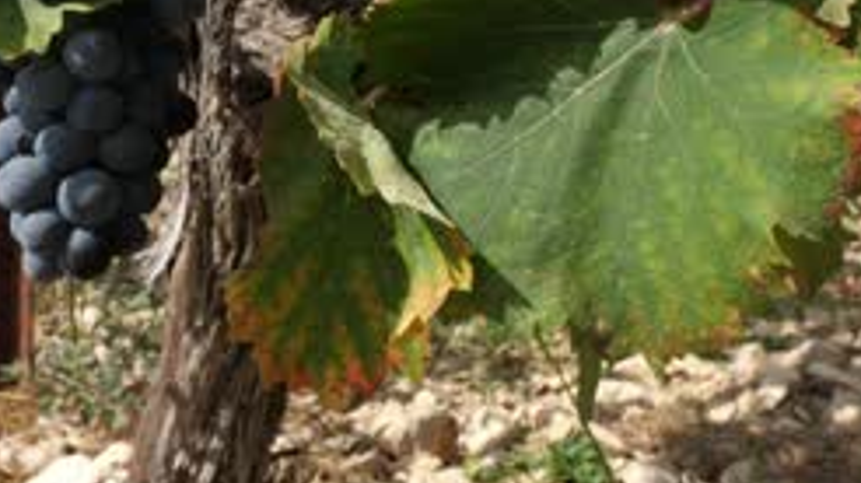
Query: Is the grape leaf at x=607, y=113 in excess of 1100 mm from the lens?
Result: No
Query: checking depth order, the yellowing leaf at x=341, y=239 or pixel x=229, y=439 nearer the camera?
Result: The yellowing leaf at x=341, y=239
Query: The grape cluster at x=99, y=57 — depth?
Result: 525 mm
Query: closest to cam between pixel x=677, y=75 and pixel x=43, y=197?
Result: Pixel x=677, y=75
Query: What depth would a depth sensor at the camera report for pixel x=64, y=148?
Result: 537 mm
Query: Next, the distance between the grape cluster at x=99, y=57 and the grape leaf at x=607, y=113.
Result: 175 mm
